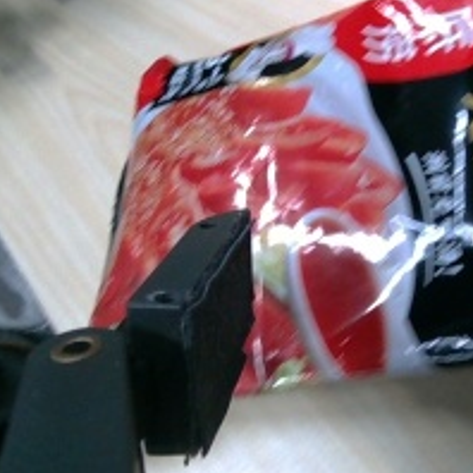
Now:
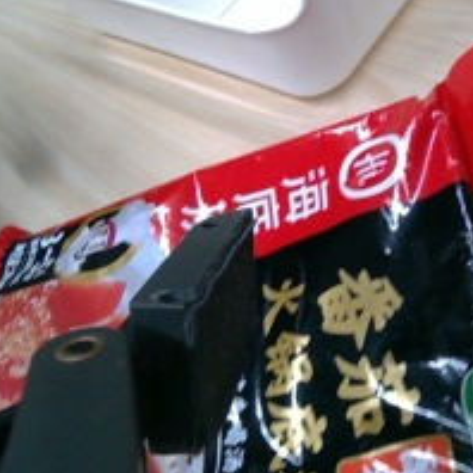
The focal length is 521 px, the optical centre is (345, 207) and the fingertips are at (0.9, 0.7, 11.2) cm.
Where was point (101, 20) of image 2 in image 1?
out of view
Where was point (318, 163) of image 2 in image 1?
out of view
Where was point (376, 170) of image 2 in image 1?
out of view
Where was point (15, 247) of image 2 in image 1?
[176, 70]
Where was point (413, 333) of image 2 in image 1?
out of view
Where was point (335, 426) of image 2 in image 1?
out of view
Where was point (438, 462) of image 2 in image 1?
out of view
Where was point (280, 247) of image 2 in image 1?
out of view
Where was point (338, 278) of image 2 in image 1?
out of view
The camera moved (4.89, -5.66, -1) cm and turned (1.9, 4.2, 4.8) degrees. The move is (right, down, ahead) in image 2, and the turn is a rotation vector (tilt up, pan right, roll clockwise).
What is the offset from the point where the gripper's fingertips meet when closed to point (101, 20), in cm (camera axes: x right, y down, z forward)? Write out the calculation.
In image 1: out of view, so can't triangulate
Depth by eye ~ 30.1 cm
Right of the camera = (x - centre x) * depth / focal length = (101 - 345) * 30.1 / 521 = -14.1 cm
Down from the camera = (y - centre y) * depth / focal length = (20 - 207) * 30.1 / 521 = -10.8 cm
From the fingertips = (right, down, depth) - fingertips = (-14.1, -10.8, 30.1) - (0.9, 0.7, 11.2) = (-15.0, -11.5, 18.9) cm
Would closing now pinch that exact spot? no
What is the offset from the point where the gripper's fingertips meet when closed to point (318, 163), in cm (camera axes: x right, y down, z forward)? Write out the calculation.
In image 1: out of view, so can't triangulate
Depth by eye ~ 17.9 cm
Right of the camera = (x - centre x) * depth / focal length = (318 - 345) * 17.9 / 521 = -0.9 cm
Down from the camera = (y - centre y) * depth / focal length = (163 - 207) * 17.9 / 521 = -1.5 cm
From the fingertips = (right, down, depth) - fingertips = (-0.9, -1.5, 17.9) - (0.9, 0.7, 11.2) = (-1.8, -2.2, 6.7) cm
Would closing now pinch that exact spot? no
